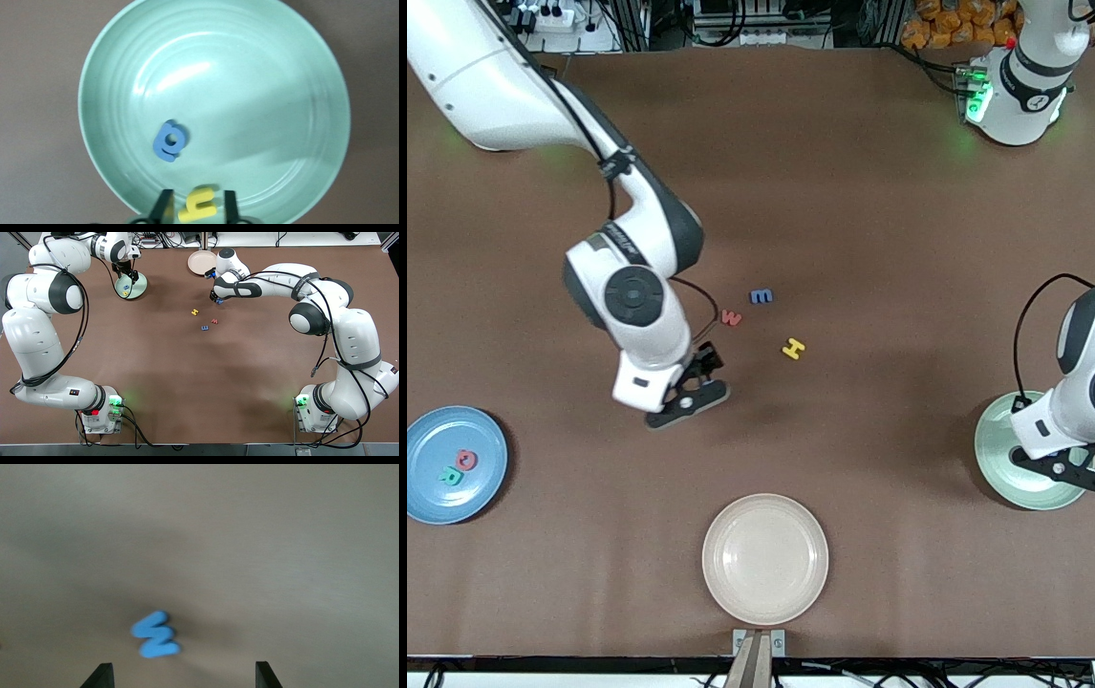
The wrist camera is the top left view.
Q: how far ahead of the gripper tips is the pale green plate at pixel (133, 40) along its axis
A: around 1.4 in
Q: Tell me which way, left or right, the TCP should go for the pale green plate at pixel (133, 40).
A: left
